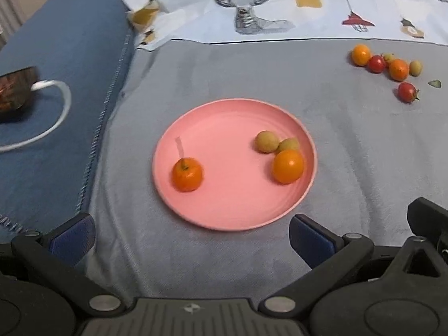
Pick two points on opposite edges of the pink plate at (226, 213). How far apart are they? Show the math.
Actual span ≈ 20.1 cm
Opposite edges: (151, 165), (317, 165)
Span in pixels = 317 − 151 = 166 px
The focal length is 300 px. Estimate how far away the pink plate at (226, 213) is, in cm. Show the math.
Depth = focal length × actual span / span in pixels = 300 × 20.1 / 166 = 36.3 cm
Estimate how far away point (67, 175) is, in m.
0.32
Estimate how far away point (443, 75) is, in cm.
41.2
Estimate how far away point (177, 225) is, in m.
0.33
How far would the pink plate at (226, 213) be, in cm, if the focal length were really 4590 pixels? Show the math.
Depth = focal length × actual span / span in pixels = 4590 × 20.1 / 166 = 555.8 cm
